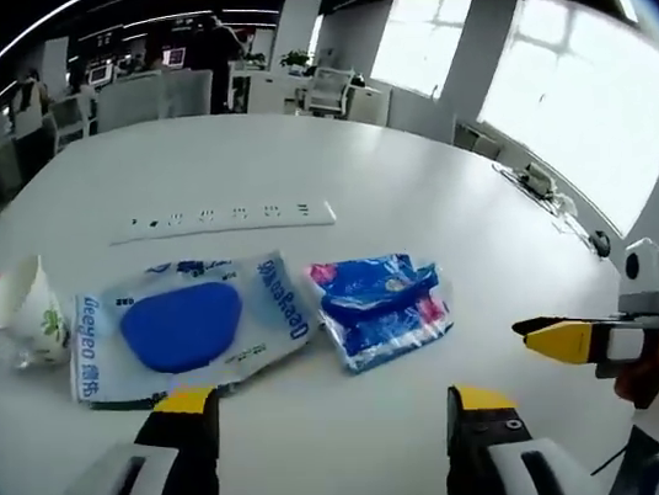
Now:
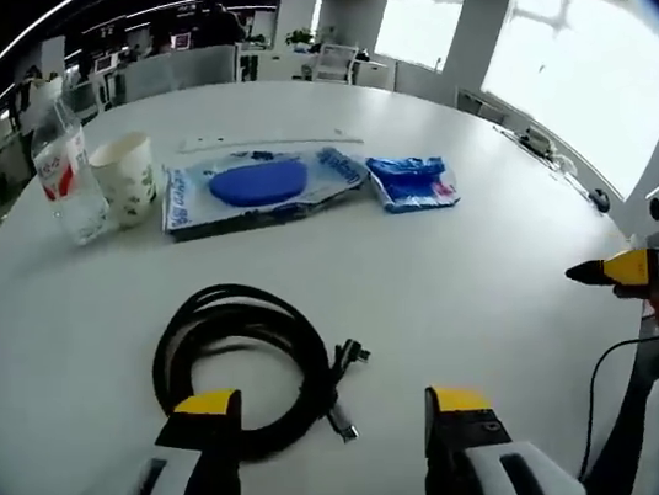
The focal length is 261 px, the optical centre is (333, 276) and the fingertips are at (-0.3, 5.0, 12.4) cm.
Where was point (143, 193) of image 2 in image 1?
[50, 343]
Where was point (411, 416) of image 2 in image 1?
out of view
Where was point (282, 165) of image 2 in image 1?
[210, 292]
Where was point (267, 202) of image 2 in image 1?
[188, 367]
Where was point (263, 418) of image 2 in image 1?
out of view
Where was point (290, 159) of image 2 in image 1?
[224, 278]
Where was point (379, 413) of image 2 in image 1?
out of view
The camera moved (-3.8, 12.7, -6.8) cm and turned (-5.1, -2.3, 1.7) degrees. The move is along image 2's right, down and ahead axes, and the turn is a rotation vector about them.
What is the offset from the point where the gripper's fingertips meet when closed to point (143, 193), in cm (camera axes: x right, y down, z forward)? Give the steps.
Match in image 1: (50, 343)
Lens distortion: too large to triangulate
Estimated depth ~ 18.6 cm
Right of the camera ~ -17.7 cm
Down from the camera ~ -7.7 cm
From the fingertips = (right, down, depth) - fingertips = (-17.7, -7.7, 18.6) - (-0.3, 5.0, 12.4) = (-17.4, -12.7, 6.2) cm
Is that point where the fingertips would close? no
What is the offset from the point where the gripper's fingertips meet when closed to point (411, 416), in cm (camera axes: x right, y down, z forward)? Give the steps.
Match in image 1: out of view, so can't triangulate
Estimated depth ~ 14.3 cm
Right of the camera ~ 5.0 cm
Down from the camera ~ 8.9 cm
From the fingertips = (right, down, depth) - fingertips = (5.0, 8.9, 14.3) - (-0.3, 5.0, 12.4) = (5.3, 3.9, 1.9) cm
Is that point where the fingertips would close? no
